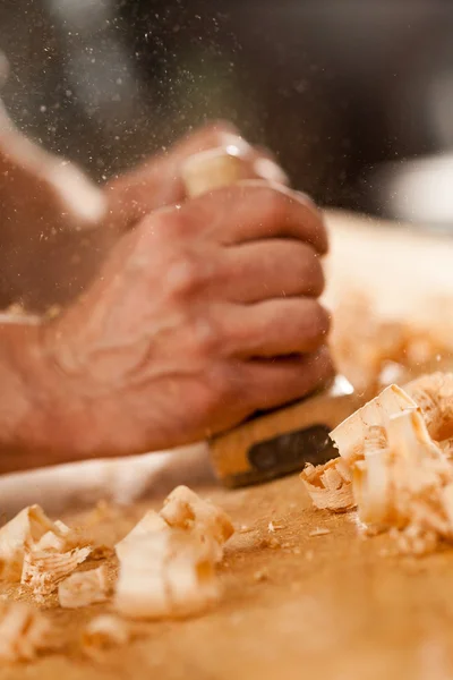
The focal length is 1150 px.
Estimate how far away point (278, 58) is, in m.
0.636
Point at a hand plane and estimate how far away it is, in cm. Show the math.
Position in the image: (278, 425)
Opposite edges: (213, 150), (288, 473)
Size in pixels = sqrt((288 - 213)**2 + (473 - 150)**2) = 332 px
Real size ~ 17.2 cm
Depth = focal length * real size / size in pixels = 1150 * 17.2 / 332 = 59.6 cm
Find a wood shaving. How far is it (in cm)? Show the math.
Position in the image: (165, 577)
Opposite edges: (116, 591), (212, 564)
Size in pixels = sqrt((212 - 116)**2 + (591 - 564)**2) = 100 px
Real size ~ 3.9 cm
Depth = focal length * real size / size in pixels = 1150 * 3.9 / 100 = 44.9 cm
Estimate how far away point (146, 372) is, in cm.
62.6
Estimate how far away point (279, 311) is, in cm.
58.3
